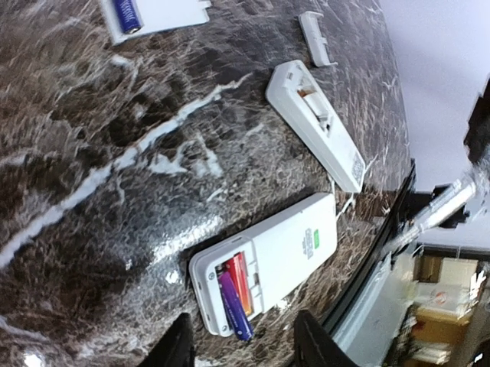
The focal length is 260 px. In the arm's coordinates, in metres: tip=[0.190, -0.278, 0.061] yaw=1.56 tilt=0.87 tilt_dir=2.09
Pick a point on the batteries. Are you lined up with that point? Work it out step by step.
Batteries: pixel (231, 290)
Going straight down, the gripper lands at: (176, 287)
Gap right in the picture ≈ 0.023 m
Gap up in the picture ≈ -0.003 m
Picture right, in the arm's axes = (cos(yaw), sin(yaw)) = (cos(1.56), sin(1.56)) = (0.011, 1.000)
Picture up, in the arm's axes = (-sin(yaw), cos(yaw)) = (-1.000, 0.011)
Move = gap right × picture right + gap up × picture up = 0.023 × (0.011, 1.000) + (-0.003) × (-1.000, 0.011) = (0.003, 0.023) m
New position = tip + move = (0.190, -0.278) + (0.003, 0.023) = (0.193, -0.255) m
Length of the move = √(0.003² + 0.023²) = 0.023 m
Lined up (within 0.02 m)? 0.023 ≥ 0.02, so no
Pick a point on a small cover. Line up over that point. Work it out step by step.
Small cover: pixel (315, 37)
Going straight down, the gripper lands at: (176, 287)
Gap right in the picture ≈ 0.135 m
Gap up in the picture ≈ 0.184 m
Picture right, in the arm's axes = (cos(yaw), sin(yaw)) = (cos(1.56), sin(1.56)) = (0.011, 1.000)
Picture up, in the arm's axes = (-sin(yaw), cos(yaw)) = (-1.000, 0.011)
Move = gap right × picture right + gap up × picture up = 0.135 × (0.011, 1.000) + 0.184 × (-1.000, 0.011) = (-0.183, 0.137) m
New position = tip + move = (0.190, -0.278) + (-0.183, 0.137) = (0.007, -0.141) m
Length of the move = √((-0.183)² + 0.137²) = 0.229 m
Lined up already (within 0.02 m)? 0.229 ≥ 0.02, so no
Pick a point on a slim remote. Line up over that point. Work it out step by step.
Slim remote: pixel (318, 130)
Going straight down, the gripper lands at: (176, 287)
Gap right in the picture ≈ 0.104 m
Gap up in the picture ≈ 0.090 m
Picture right, in the arm's axes = (cos(yaw), sin(yaw)) = (cos(1.56), sin(1.56)) = (0.011, 1.000)
Picture up, in the arm's axes = (-sin(yaw), cos(yaw)) = (-1.000, 0.011)
Move = gap right × picture right + gap up × picture up = 0.104 × (0.011, 1.000) + 0.090 × (-1.000, 0.011) = (-0.089, 0.105) m
New position = tip + move = (0.190, -0.278) + (-0.089, 0.105) = (0.101, -0.173) m
Length of the move = √((-0.089)² + 0.105²) = 0.138 m
Lined up already (within 0.02 m)? 0.138 ≥ 0.02, so no
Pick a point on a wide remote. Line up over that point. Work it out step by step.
Wide remote: pixel (295, 248)
Going straight down, the gripper lands at: (176, 287)
Gap right in the picture ≈ 0.080 m
Gap up in the picture ≈ 0.008 m
Picture right, in the arm's axes = (cos(yaw), sin(yaw)) = (cos(1.56), sin(1.56)) = (0.011, 1.000)
Picture up, in the arm's axes = (-sin(yaw), cos(yaw)) = (-1.000, 0.011)
Move = gap right × picture right + gap up × picture up = 0.080 × (0.011, 1.000) + 0.008 × (-1.000, 0.011) = (-0.007, 0.080) m
New position = tip + move = (0.190, -0.278) + (-0.007, 0.080) = (0.183, -0.198) m
Length of the move = √((-0.007)² + 0.080²) = 0.080 m
Lined up already (within 0.02 m)? 0.080 ≥ 0.02, so no
